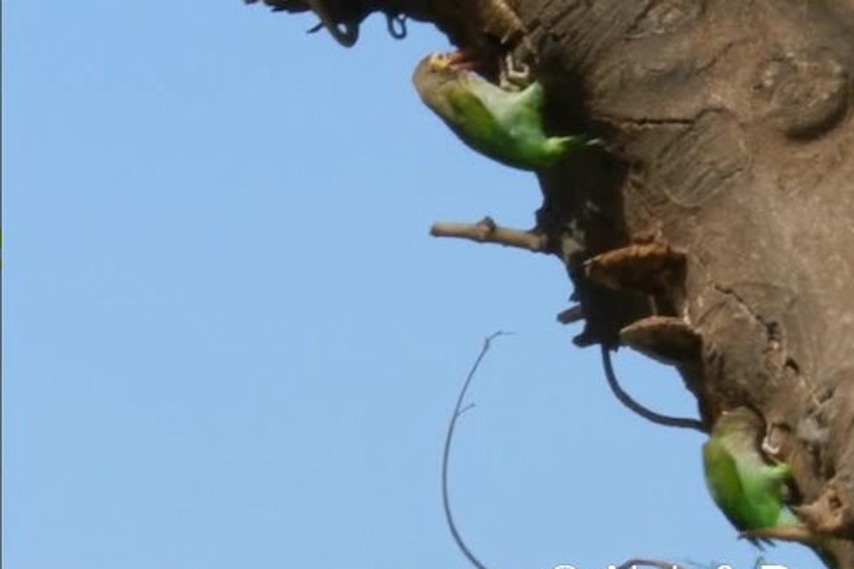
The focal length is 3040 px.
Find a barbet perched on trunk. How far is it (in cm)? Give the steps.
Location: (493, 115)
Endpoints: (415, 70), (567, 156)
Size in pixels = √((567 - 415)² + (156 - 70)²) = 175 px
True size ≈ 20.4 cm
Distance = focal length × true size / size in pixels = 3040 × 20.4 / 175 = 354.4 cm
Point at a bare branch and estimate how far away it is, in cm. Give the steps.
Location: (491, 234)
Endpoints: (431, 225), (547, 242)
Size in pixels = √((547 - 431)² + (242 - 225)²) = 117 px
True size ≈ 14.6 cm
Distance = focal length × true size / size in pixels = 3040 × 14.6 / 117 = 379.4 cm
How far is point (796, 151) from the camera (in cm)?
327.0
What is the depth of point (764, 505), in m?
3.31
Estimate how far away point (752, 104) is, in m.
3.31
